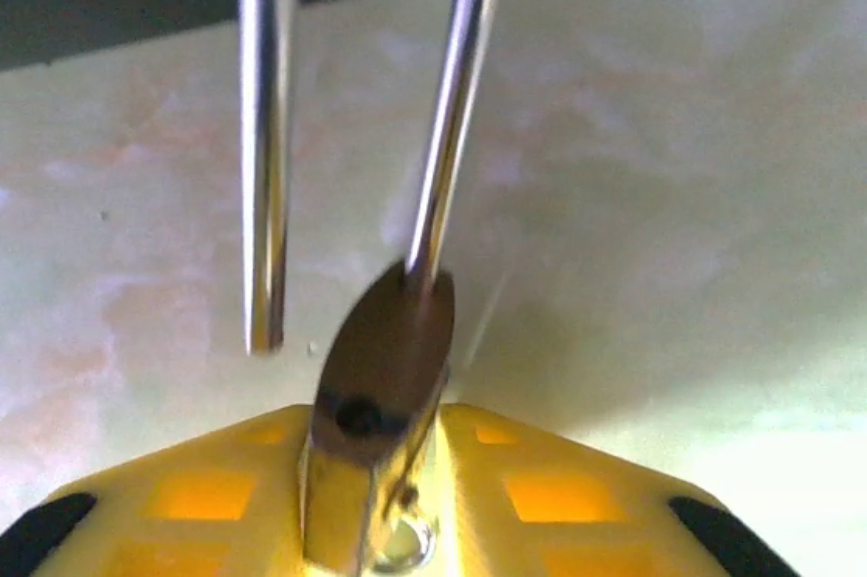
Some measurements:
(1) Give the straight-line distance between the padlock located at (379,402) and the tool tip.
Solution: 2.1cm
